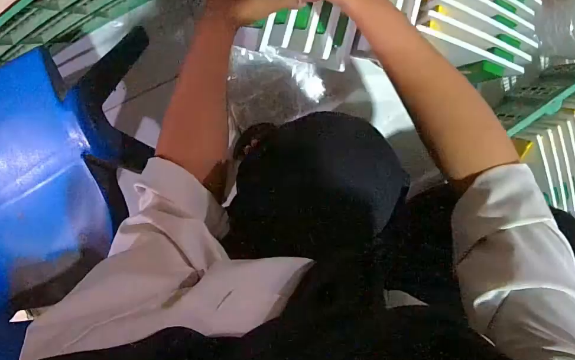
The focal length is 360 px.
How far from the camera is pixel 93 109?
1.211 ft

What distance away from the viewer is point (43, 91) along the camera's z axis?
1.131ft

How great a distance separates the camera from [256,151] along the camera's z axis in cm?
34.5

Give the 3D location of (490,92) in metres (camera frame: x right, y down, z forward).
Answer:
(0.429, -0.175, 0.666)

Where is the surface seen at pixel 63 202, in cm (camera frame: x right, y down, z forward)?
(-26.8, 3.5, 37.7)

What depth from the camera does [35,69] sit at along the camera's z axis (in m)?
0.34

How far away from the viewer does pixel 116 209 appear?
1.417 ft

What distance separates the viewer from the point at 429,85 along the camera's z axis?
0.914 feet

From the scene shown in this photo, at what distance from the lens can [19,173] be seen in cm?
36.7

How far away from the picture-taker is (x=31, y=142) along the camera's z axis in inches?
14.15

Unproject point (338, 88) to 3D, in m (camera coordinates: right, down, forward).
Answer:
(0.093, -0.166, 0.650)

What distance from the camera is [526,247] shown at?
0.714 feet
